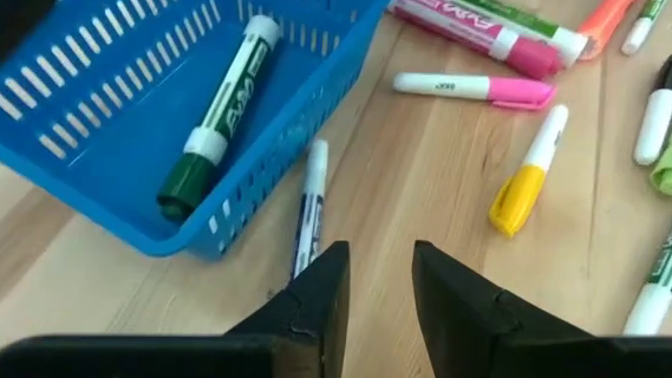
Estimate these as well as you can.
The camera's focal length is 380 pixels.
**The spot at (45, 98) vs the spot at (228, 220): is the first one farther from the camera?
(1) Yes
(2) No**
1

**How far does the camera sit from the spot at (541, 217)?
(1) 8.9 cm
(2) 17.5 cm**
2

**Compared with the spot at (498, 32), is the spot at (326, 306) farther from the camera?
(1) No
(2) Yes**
1

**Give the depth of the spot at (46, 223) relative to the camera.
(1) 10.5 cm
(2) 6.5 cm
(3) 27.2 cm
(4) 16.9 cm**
4

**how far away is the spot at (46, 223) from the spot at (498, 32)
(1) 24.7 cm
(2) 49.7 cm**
1

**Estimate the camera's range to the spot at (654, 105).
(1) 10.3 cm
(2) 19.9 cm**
2

